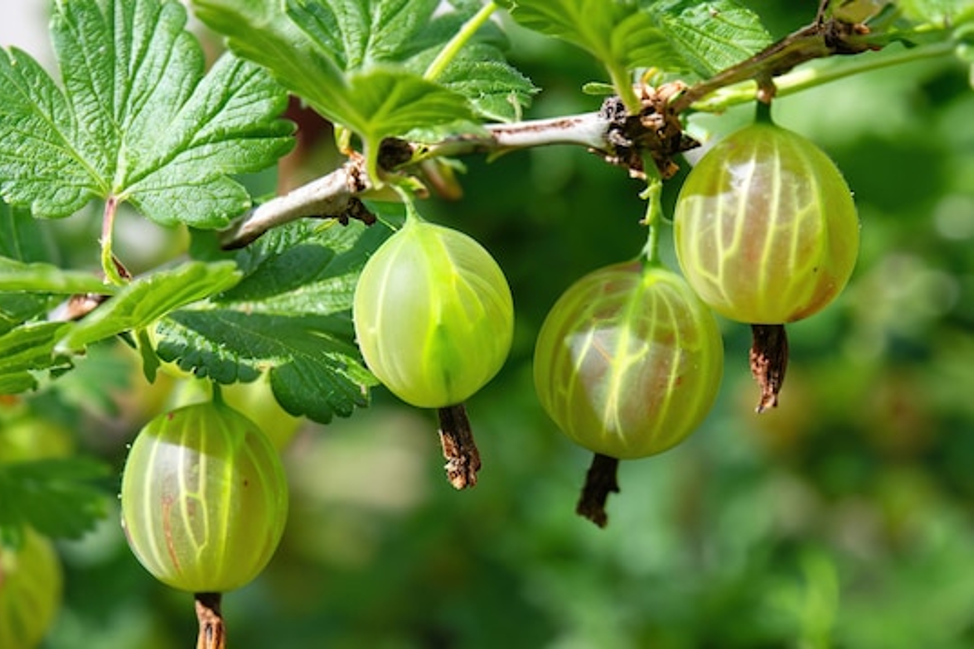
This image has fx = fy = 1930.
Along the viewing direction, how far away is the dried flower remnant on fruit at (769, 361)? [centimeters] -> approximately 19.5 cm
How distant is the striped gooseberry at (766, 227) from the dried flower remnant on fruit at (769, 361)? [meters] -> approximately 0.015 m
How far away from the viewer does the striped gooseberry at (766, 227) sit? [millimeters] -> approximately 189 mm
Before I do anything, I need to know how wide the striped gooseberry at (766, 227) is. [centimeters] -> approximately 1.8 cm
